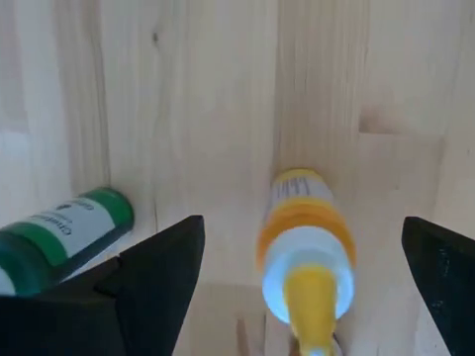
Which gripper-frame move puts the fingers right at the green bottle seen at (19, 260)?
A) right 0.105 m, down 0.015 m, forward 0.003 m
B) left 0.105 m, down 0.015 m, forward 0.003 m
B
Side offset from my fingertips to the yellow-capped bottle seen at (305, 247)?
left 0.002 m
Can you tell me the distance from the gripper's fingers to the yellow cap seen at (310, 285)?
A) 0.025 m
B) 0.015 m
A
